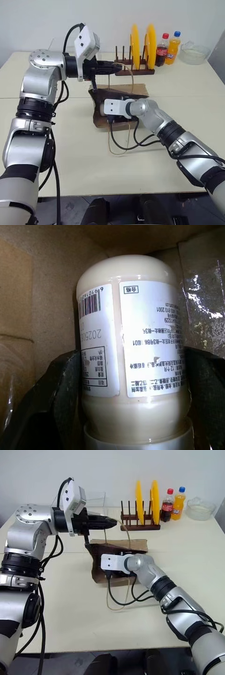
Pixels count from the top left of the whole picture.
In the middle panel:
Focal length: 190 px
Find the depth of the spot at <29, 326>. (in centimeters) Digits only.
8.9
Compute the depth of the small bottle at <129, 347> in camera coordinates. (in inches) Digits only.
3.2
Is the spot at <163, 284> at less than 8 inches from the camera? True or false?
True
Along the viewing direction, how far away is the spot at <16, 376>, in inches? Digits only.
3.2
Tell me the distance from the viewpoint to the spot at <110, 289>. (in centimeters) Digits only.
8.6
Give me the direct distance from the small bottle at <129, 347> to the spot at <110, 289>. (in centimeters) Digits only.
2.8
